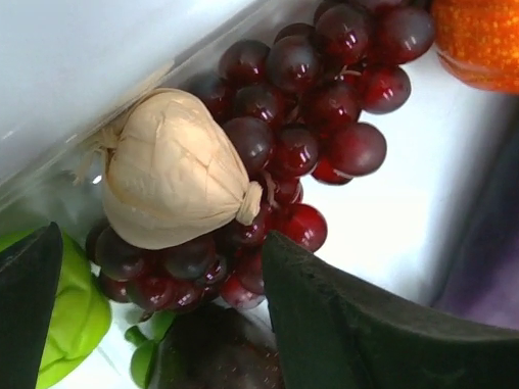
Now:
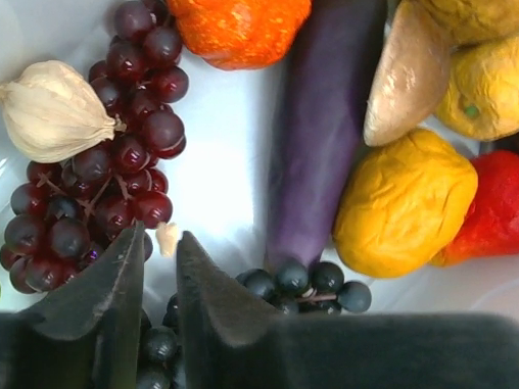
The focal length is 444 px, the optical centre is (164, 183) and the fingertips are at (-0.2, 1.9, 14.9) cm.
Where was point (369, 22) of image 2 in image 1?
out of view
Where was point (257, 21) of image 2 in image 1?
out of view
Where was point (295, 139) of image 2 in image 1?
out of view
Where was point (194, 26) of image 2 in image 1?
[487, 24]
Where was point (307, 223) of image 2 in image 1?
[518, 302]
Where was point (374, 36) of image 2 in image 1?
out of view
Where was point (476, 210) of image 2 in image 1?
out of view
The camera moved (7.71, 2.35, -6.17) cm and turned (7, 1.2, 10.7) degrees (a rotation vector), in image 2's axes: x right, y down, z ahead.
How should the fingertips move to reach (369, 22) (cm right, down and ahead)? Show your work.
Same point in image 1: out of view, so can't triangulate
Depth: about 22.7 cm
Right of the camera = (x - centre x) * depth / focal length = (369 - 164) * 22.7 / 444 = 10.5 cm
Down from the camera = (y - centre y) * depth / focal length = (22 - 183) * 22.7 / 444 = -8.2 cm
From the fingertips = (right, down, depth) - fingertips = (10.5, -8.2, 22.7) - (-0.2, 1.9, 14.9) = (10.7, -10.1, 7.8) cm
Between the fingers? no
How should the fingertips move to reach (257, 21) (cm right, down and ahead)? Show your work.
Same point in image 1: out of view, so can't triangulate
Depth: about 20.4 cm
Right of the camera = (x - centre x) * depth / focal length = (257 - 164) * 20.4 / 444 = 4.3 cm
Down from the camera = (y - centre y) * depth / focal length = (21 - 183) * 20.4 / 444 = -7.4 cm
From the fingertips = (right, down, depth) - fingertips = (4.3, -7.4, 20.4) - (-0.2, 1.9, 14.9) = (4.5, -9.3, 5.5) cm
Between the fingers? no
